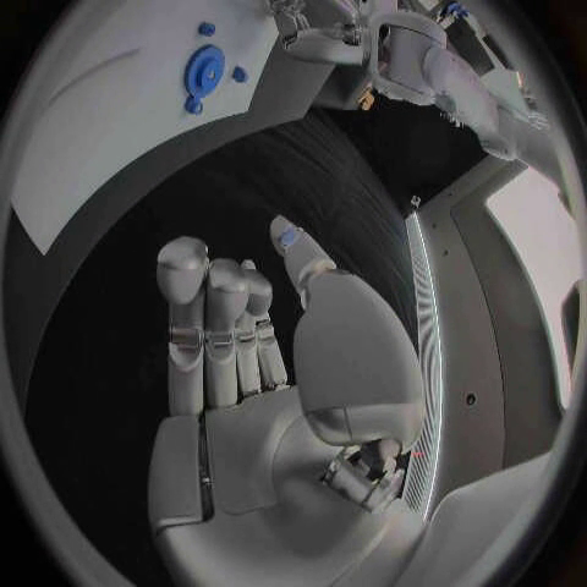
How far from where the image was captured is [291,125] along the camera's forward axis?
4.052ft

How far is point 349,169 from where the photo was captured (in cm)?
151.3

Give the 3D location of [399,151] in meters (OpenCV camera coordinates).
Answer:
(1.662, -1.716, 1.795)

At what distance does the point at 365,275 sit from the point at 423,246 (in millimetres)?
1486

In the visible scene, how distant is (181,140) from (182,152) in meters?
0.022

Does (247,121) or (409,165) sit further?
(409,165)

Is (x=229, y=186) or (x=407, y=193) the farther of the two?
(x=407, y=193)

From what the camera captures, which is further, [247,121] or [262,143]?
[262,143]

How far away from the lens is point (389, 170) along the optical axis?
2.054 metres

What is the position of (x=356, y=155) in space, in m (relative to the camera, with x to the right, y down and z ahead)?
(0.918, -1.492, 1.832)

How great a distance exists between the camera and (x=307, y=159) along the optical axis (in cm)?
114.9

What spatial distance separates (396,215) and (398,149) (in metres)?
0.866

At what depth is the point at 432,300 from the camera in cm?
133.0

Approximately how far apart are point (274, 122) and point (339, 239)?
737mm

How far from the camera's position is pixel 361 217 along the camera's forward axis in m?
1.291

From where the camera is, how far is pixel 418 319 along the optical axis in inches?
52.98

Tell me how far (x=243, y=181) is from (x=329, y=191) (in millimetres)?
677

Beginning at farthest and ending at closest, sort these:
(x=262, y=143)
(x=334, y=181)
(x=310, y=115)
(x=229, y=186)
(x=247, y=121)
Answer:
(x=310, y=115), (x=334, y=181), (x=262, y=143), (x=229, y=186), (x=247, y=121)

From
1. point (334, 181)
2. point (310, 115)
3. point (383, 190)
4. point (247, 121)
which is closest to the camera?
point (247, 121)

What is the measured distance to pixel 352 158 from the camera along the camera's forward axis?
1707mm

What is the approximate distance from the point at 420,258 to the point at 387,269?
36.64 inches

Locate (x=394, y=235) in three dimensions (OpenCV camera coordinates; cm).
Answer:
(121.8, -53.5, 163.1)

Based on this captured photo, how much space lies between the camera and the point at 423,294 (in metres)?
1.432
